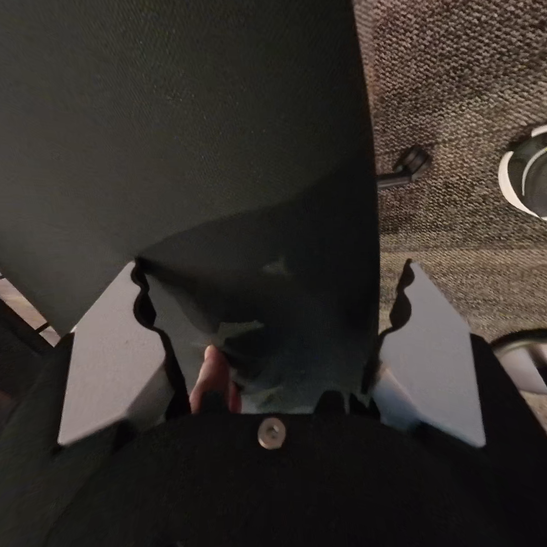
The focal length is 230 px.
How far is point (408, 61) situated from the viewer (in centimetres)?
41.1

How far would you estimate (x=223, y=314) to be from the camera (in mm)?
137

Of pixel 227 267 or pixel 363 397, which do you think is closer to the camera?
pixel 227 267

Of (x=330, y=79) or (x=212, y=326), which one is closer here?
(x=330, y=79)

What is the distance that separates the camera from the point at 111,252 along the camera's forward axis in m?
0.126

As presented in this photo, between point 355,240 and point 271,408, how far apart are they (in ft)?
0.663

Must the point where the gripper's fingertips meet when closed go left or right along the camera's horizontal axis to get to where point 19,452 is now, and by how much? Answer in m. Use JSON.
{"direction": "left", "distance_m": 0.055}

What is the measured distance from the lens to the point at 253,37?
0.070 m

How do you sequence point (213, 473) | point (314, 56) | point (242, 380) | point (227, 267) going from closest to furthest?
1. point (213, 473)
2. point (314, 56)
3. point (227, 267)
4. point (242, 380)

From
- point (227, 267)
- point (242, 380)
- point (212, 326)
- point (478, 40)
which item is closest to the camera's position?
point (227, 267)

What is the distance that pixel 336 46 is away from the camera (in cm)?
6.9

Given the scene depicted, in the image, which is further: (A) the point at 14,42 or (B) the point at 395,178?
(B) the point at 395,178

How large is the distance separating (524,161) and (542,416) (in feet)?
2.962

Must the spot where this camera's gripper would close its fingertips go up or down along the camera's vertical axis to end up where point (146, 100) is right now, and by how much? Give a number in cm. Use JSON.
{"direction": "up", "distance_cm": 4.8}

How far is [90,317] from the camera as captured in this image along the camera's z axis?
0.083m

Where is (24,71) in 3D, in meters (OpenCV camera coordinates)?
(-0.093, -0.076, 0.086)

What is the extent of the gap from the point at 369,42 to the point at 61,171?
554 mm

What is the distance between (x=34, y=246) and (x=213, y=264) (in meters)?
0.113

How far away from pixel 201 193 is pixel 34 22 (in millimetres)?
74

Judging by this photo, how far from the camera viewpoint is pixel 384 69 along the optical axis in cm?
42.7

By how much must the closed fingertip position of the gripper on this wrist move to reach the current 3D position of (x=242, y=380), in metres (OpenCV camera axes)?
(-0.023, 0.094, 0.017)

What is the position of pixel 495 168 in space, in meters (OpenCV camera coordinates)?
(0.433, -0.206, 0.449)

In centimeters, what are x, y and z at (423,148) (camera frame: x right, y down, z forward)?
(30.7, -25.6, 47.0)

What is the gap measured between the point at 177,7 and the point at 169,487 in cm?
12.2

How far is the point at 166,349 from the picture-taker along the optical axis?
7.2cm

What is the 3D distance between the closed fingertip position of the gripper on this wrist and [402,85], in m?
0.500

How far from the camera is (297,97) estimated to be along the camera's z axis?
0.077 m
